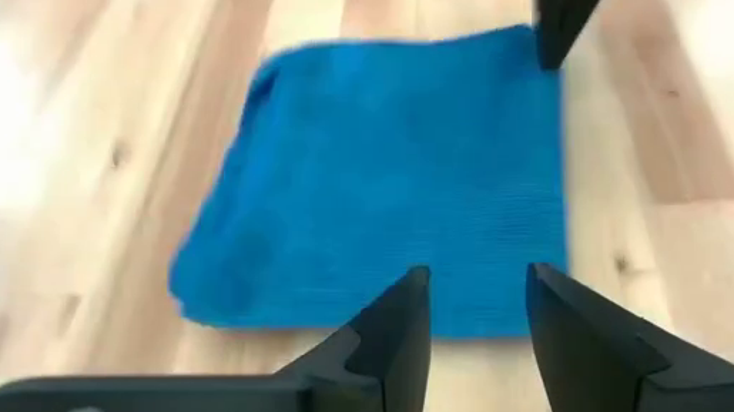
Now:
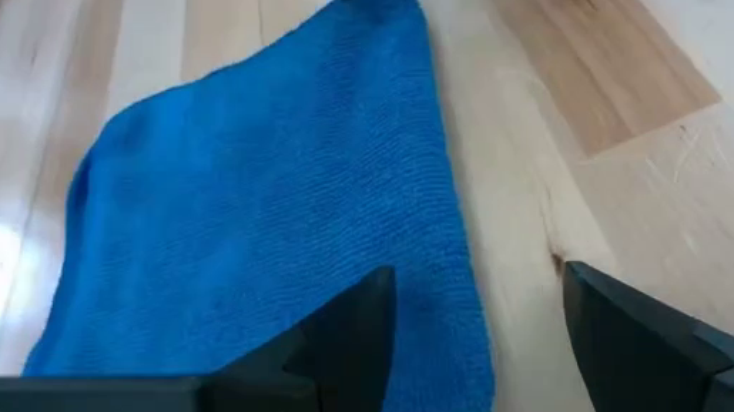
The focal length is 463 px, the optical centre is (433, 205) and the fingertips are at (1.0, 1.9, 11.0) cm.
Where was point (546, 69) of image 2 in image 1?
[639, 137]
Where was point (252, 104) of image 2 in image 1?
[419, 85]
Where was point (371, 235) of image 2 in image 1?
[501, 211]
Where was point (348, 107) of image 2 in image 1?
[496, 121]
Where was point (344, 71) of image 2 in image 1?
[495, 93]
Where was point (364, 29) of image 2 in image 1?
[512, 66]
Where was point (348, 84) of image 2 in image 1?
[497, 104]
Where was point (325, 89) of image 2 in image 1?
[479, 99]
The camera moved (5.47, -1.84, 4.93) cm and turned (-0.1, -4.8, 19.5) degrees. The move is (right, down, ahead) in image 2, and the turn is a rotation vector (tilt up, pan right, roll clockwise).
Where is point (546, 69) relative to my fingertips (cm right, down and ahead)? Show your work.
In image 1: (639, 137)
Lens distortion: small
Without the rotation = (639, 137) rotated by (0.1, 4.8, -19.5) degrees = (650, 59)
Disparity in x = 650 - 546 = 104 px
Pixels from centre = 650 - 433 = 217 px
Depth = (focal length * move right - pixels from centre * move ahead) / disparity = (463 * 5.47 - 217 * 4.93) / 104 = (2532.61 - 1069.81) / 104 = 1462.8 / 104 = 14.1 cm
Right of the camera = (x - centre x) * depth / focal length = (546 - 433) * 14.1 / 463 = 3.4 cm
Down from the camera = (y - centre y) * depth / focal length = (69 - 205) * 14.1 / 463 = -4.1 cm
From the fingertips = (right, down, depth) - fingertips = (3.4, -4.1, 14.1) - (1.0, 1.9, 11.0) = (2.4, -6.0, 3.1) cm
Would closing now pinch that exact spot? no
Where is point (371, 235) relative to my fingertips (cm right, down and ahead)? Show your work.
In image 1: (501, 211)
Lens distortion: small
Without the rotation = (501, 211) rotated by (0.1, 4.8, -19.5) degrees = (538, 180)
Disparity in x = 538 - 371 = 167 px
Pixels from centre = 538 - 433 = 105 px
Depth = (focal length * move right - pixels from centre * move ahead) / disparity = (463 * 5.47 - 105 * 4.93) / 167 = (2532.61 - 517.65) / 167 = 2014.96 / 167 = 12.1 cm
Right of the camera = (x - centre x) * depth / focal length = (371 - 433) * 12.1 / 463 = -1.6 cm
Down from the camera = (y - centre y) * depth / focal length = (235 - 205) * 12.1 / 463 = 0.8 cm
From the fingertips = (right, down, depth) - fingertips = (-1.6, 0.8, 12.1) - (1.0, 1.9, 11.0) = (-2.6, -1.1, 1.1) cm
Would closing now pinch that exact spot? maybe
